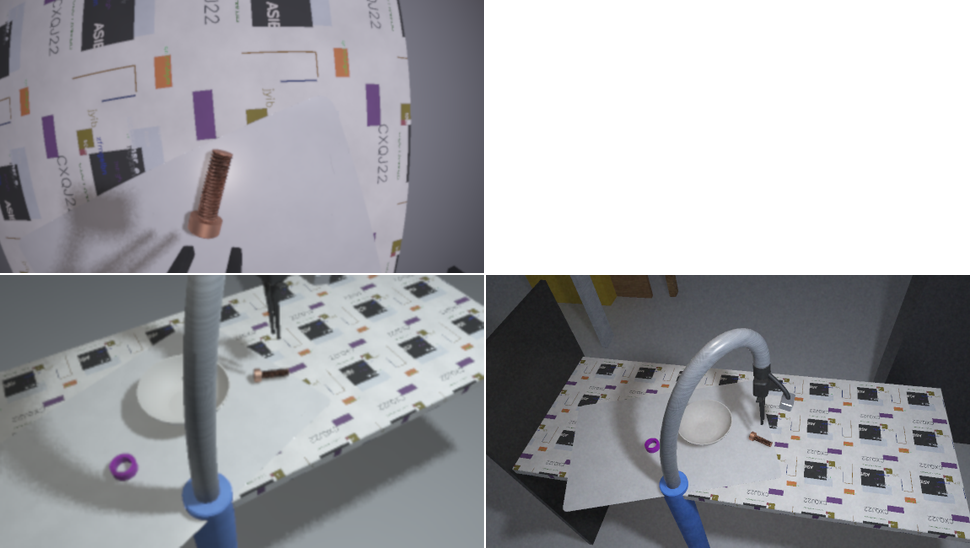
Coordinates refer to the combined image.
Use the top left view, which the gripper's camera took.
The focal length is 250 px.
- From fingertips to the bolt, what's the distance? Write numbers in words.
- Ten centimetres.
